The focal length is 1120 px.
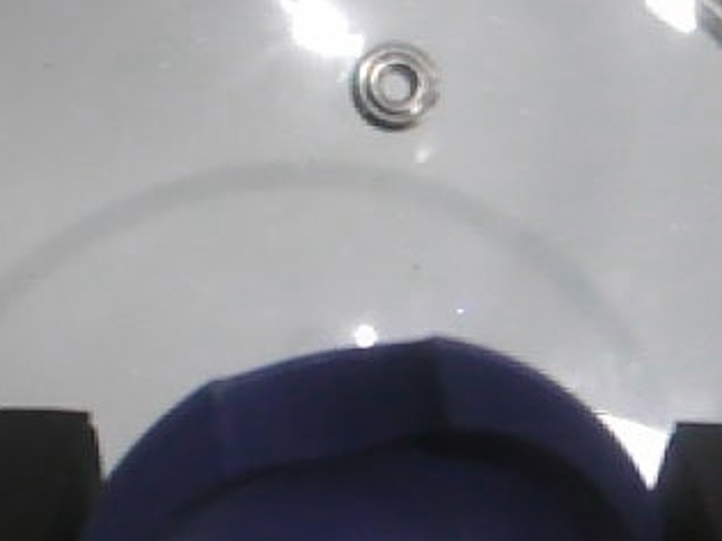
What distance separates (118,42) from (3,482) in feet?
0.48

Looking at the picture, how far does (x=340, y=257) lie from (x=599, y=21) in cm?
7.3

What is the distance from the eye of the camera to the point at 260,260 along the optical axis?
237 millimetres

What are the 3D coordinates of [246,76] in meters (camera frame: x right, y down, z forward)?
(-0.023, -0.040, 0.229)

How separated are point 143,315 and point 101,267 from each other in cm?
1.3

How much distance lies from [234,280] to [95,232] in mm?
31

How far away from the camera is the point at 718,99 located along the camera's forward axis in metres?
0.24

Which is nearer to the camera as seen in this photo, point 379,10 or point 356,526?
point 356,526

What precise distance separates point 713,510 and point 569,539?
12mm

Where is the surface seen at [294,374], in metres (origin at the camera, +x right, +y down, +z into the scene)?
(-0.006, 0.009, 0.096)

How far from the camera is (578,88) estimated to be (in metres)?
0.23

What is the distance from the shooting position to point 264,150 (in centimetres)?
23.4

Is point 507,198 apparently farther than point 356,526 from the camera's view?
Yes

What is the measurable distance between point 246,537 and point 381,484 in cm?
1.2

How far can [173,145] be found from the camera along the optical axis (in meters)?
0.23

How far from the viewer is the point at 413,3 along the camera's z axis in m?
0.23

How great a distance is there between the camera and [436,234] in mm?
239

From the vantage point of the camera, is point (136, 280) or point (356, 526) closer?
point (356, 526)

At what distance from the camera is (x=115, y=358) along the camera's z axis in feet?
0.78

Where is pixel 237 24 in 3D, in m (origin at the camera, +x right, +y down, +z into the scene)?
(-0.025, -0.050, 0.226)

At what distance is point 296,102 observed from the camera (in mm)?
232
